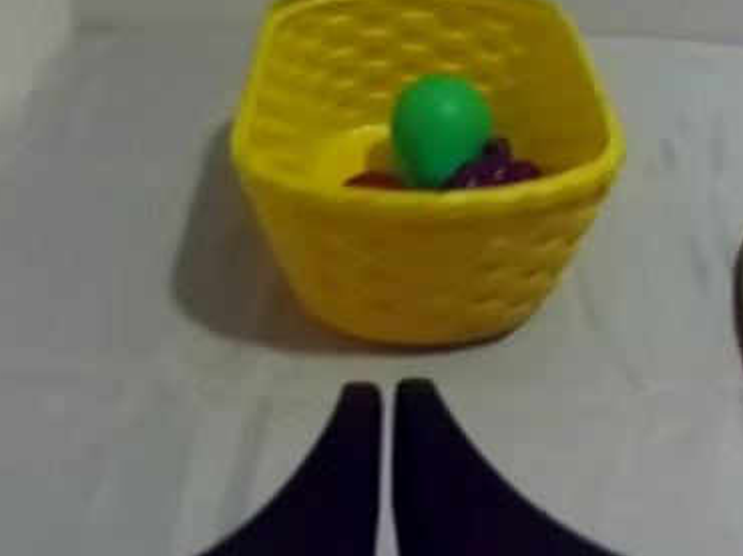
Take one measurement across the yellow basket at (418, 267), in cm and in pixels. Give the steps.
Real size ≈ 17.3 cm
Opposite edges: (238, 115), (597, 204)
Size in the image = sqrt((597 - 238)^2 + (204 - 115)^2) = 370 px
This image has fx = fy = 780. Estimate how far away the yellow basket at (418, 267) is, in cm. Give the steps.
Distance from the camera = focal length * real size / size in the image = 780 * 17.3 / 370 = 36.5 cm
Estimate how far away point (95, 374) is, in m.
0.387
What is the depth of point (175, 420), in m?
0.364
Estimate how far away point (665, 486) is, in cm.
32.6
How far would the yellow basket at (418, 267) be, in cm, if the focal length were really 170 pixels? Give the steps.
Distance from the camera = focal length * real size / size in the image = 170 * 17.3 / 370 = 7.9 cm
